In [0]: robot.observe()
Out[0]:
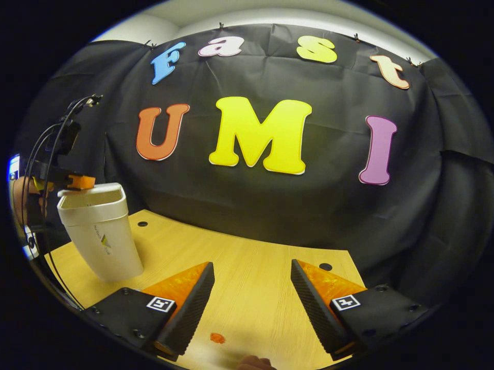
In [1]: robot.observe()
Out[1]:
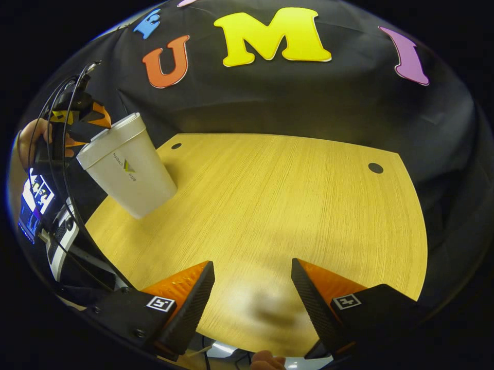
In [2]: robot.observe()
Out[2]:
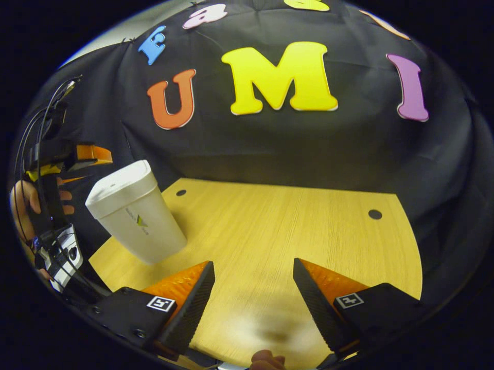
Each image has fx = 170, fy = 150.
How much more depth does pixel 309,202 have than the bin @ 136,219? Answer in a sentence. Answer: It's 0.237 m deeper.
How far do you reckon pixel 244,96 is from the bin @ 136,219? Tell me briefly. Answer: About 0.535 m, straight-line.
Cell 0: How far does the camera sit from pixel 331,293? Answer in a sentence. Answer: Its depth is about 0.074 m.
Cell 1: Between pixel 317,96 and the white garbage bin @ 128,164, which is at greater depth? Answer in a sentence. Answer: I'd go with pixel 317,96.
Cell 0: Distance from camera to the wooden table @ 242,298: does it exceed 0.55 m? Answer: No.
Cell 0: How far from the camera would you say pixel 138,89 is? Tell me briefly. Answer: Depth: 0.679 m.
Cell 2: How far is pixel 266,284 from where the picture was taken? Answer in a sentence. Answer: It's 0.320 m away.
